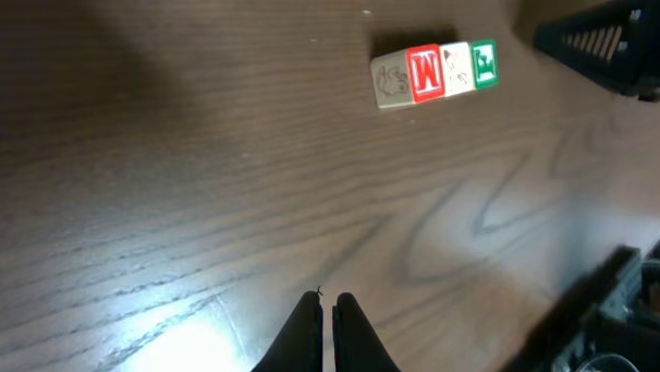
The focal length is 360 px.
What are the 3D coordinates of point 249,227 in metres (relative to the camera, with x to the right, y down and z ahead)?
(-0.041, 0.021, 0.180)

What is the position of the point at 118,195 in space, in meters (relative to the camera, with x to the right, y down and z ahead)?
(-0.088, 0.004, 0.145)

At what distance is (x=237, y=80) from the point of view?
0.17m

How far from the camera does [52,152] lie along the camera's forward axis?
13.2 centimetres

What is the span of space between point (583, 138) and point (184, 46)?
1.454ft

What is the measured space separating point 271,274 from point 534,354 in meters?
0.34

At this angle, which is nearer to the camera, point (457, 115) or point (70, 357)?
point (70, 357)

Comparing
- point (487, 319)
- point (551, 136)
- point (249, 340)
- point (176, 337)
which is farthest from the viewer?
point (551, 136)

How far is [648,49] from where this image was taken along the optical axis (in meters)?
0.23

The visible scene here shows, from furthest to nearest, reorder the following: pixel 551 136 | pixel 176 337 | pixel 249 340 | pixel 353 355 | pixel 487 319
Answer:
pixel 551 136 → pixel 487 319 → pixel 249 340 → pixel 176 337 → pixel 353 355

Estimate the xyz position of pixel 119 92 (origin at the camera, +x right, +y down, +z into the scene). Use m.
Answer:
(-0.086, -0.038, 0.143)

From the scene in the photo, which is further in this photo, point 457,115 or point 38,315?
point 457,115

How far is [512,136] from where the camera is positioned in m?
0.32

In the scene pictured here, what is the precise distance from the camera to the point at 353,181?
21.7 cm

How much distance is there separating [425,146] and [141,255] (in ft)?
0.62

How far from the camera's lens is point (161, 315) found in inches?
6.24

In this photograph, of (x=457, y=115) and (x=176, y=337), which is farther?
(x=457, y=115)

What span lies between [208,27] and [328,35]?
6.8 cm

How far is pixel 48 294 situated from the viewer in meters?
0.13

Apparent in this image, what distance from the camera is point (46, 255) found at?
133mm

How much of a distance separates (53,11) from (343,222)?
16.5 centimetres

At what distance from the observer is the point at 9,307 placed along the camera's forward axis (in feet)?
0.42

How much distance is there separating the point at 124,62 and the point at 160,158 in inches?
1.62
